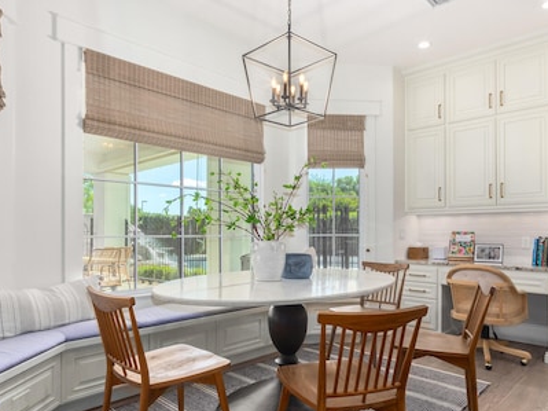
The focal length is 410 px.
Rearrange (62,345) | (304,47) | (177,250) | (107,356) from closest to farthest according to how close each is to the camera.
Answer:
(107,356) < (62,345) < (177,250) < (304,47)

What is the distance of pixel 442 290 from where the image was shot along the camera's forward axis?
4043mm

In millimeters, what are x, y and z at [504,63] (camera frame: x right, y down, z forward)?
(2252, -1372, 4078)

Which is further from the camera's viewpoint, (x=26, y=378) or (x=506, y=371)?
(x=506, y=371)

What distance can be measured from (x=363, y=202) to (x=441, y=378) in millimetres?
2021

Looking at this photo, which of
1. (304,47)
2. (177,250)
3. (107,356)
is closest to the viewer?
(107,356)

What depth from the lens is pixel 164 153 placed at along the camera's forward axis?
355 centimetres

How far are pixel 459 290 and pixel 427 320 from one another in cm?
75

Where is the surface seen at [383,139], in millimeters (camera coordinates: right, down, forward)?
(1191, -706, 4500)

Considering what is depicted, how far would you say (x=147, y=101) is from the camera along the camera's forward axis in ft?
10.9

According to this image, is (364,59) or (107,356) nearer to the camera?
(107,356)

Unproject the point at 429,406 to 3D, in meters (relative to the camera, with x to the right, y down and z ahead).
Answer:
(0.98, 1.26, 2.52)

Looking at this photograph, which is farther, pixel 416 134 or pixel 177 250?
pixel 416 134

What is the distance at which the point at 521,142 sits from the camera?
3.92 meters

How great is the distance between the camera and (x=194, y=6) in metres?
3.54

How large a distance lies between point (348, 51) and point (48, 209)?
3.17 meters

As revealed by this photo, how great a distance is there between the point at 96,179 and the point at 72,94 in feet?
2.00

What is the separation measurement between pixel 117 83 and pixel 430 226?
355 centimetres

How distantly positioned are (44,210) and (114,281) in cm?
75

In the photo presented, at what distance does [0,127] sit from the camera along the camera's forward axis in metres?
2.52

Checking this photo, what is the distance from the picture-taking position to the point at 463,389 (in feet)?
9.15

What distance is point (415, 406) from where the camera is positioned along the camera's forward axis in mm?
2517

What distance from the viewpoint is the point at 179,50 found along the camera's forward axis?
3.63 meters
